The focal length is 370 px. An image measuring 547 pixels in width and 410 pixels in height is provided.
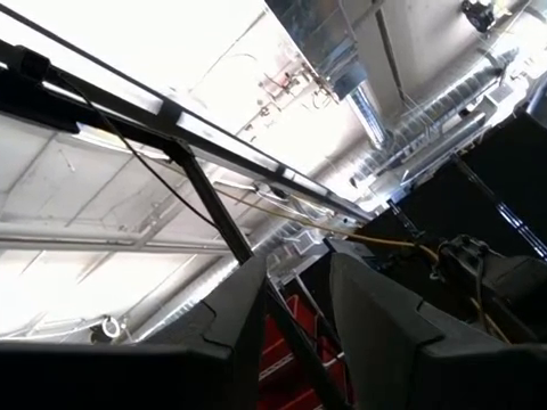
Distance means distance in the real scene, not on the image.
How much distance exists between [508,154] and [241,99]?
2.176 m

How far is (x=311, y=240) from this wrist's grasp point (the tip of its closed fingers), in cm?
507.3

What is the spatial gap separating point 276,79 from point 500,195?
1.960m

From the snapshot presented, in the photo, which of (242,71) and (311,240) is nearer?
(242,71)

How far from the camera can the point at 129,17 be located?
6.179ft

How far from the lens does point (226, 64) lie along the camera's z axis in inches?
99.80

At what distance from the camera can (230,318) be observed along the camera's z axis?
0.219 ft

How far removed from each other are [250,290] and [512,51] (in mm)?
5334

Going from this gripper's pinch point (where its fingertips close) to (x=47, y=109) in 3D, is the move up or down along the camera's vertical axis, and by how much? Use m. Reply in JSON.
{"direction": "up", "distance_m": 0.182}

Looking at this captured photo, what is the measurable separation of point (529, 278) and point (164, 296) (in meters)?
5.035

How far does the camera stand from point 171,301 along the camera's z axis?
5060 millimetres

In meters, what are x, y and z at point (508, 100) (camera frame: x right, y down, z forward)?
(3.051, -1.353, 4.897)

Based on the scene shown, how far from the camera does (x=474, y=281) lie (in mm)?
519

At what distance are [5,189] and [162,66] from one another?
1267 millimetres

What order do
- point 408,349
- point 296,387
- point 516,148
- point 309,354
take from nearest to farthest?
point 408,349 → point 309,354 → point 296,387 → point 516,148

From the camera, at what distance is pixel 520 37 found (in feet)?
14.000

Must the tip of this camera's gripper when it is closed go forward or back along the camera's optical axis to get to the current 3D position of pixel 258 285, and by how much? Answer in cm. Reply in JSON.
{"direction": "back", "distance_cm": 2.6}

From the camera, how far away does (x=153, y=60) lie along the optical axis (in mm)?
2166

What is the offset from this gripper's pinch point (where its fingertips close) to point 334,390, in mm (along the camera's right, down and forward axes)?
(116, 356, 641)

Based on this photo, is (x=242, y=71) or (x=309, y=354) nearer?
(x=309, y=354)

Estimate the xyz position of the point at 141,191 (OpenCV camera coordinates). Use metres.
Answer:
(-1.154, -0.114, 3.220)

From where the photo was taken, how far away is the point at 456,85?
4.445 meters

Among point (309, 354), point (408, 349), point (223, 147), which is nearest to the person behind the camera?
point (408, 349)

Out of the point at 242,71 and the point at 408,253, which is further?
the point at 242,71

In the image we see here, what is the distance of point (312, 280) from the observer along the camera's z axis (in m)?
3.008

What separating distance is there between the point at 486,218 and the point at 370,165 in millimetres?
1883

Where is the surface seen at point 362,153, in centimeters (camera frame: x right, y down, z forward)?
(110.6, -64.2, 466.0)
